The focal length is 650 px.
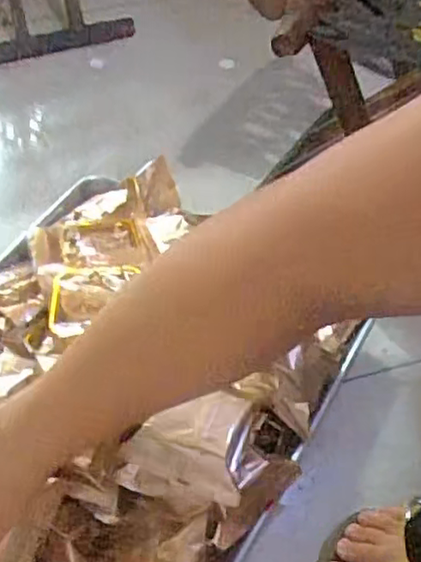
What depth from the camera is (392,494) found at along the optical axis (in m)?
0.710

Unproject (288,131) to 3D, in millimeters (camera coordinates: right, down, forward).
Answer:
(112, -222, 1034)

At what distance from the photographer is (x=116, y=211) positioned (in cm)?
75.4

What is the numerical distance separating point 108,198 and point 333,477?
401 mm

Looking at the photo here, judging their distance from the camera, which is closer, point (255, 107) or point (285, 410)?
point (285, 410)

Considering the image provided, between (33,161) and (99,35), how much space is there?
27.5cm

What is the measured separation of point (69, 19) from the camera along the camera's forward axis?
1162 mm

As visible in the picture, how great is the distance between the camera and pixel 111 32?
111.5 cm

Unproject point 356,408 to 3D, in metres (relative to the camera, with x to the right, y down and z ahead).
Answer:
(0.150, 0.136, 0.695)

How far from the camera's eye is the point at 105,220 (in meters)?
0.734

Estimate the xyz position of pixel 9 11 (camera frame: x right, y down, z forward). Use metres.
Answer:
(-0.354, -0.465, 1.148)

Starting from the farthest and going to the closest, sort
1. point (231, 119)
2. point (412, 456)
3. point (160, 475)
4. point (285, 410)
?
point (231, 119) → point (412, 456) → point (285, 410) → point (160, 475)

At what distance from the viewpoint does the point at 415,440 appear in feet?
2.313

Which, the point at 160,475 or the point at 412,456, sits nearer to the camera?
the point at 160,475

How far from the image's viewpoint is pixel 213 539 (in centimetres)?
56.3

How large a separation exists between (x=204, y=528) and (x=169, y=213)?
0.360 metres

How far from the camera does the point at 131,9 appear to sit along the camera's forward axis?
112.2 centimetres

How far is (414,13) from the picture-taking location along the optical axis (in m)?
0.683

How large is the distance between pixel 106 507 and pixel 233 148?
56.7 cm

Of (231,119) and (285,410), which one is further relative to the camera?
(231,119)

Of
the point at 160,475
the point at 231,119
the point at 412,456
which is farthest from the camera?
the point at 231,119

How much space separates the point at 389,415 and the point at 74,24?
874mm

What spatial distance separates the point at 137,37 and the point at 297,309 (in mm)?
936
